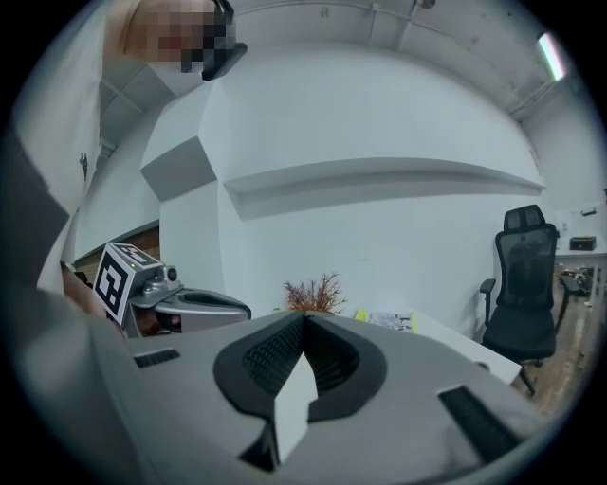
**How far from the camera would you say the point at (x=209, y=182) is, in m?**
I'd say 0.527 m.

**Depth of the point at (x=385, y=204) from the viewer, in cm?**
Close to 66.3 cm.

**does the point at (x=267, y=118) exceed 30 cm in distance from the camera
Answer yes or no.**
yes

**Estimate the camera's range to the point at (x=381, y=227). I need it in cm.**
About 65.7 cm from the camera.

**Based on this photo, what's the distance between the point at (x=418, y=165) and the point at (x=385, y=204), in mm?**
About 297 mm, straight-line.

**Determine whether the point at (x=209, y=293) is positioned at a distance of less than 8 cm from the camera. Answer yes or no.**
no

